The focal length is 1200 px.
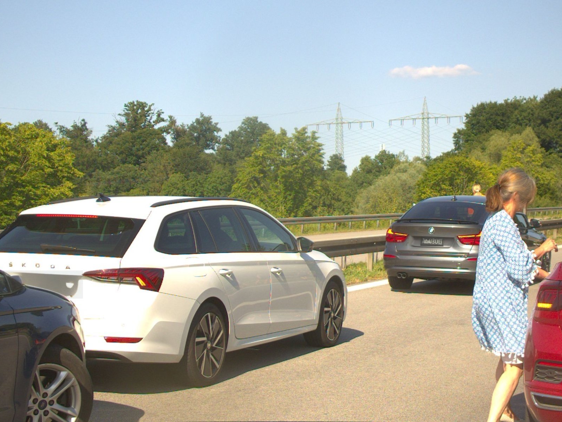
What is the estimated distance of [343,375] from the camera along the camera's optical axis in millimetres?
10069

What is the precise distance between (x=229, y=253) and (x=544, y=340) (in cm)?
411

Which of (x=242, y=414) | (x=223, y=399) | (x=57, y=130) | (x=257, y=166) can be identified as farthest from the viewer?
(x=257, y=166)

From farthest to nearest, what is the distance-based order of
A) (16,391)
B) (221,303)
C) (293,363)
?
(293,363), (221,303), (16,391)

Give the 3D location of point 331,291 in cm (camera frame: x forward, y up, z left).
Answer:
(1140, -75, -48)

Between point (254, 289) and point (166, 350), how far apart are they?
54.5 inches

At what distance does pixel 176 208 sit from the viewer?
9261mm

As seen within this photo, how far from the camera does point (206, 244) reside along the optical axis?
943 cm

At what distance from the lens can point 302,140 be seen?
256 feet

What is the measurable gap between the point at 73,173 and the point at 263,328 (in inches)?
1529

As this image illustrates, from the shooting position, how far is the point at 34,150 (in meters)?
50.3

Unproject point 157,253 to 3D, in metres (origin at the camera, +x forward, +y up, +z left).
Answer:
(8.77, -0.30, 0.90)

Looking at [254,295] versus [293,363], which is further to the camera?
[293,363]

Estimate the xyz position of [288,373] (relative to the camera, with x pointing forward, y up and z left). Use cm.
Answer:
(1031, -138, -7)

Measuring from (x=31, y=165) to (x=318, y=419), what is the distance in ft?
133

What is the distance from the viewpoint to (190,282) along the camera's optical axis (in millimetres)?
8921

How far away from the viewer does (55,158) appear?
1867 inches

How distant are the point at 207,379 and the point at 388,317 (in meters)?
5.97

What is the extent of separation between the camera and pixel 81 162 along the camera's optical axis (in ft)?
156

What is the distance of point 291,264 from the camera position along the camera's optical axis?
416 inches

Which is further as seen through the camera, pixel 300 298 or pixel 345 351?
pixel 345 351

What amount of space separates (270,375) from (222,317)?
0.98 m

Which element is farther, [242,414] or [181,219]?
[181,219]
